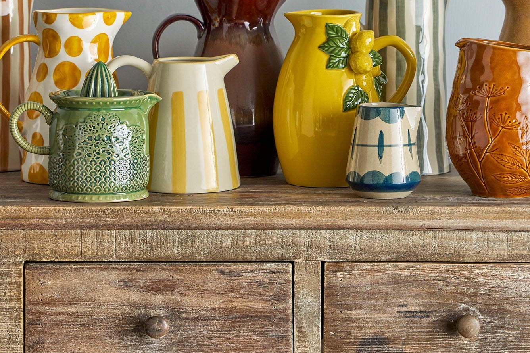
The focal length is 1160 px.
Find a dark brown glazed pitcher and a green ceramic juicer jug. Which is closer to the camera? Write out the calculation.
Dark brown glazed pitcher: at (252, 70), depth ≈ 155.0 cm
Green ceramic juicer jug: at (94, 140), depth ≈ 138.5 cm
Comparison: 138.5 < 155.0
Answer: green ceramic juicer jug
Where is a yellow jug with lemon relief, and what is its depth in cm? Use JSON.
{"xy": [328, 92], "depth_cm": 147.1}
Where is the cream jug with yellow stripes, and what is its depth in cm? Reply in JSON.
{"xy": [189, 123], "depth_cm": 144.6}
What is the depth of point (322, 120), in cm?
146.7
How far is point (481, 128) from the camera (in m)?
1.412
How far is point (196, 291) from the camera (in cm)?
137.8
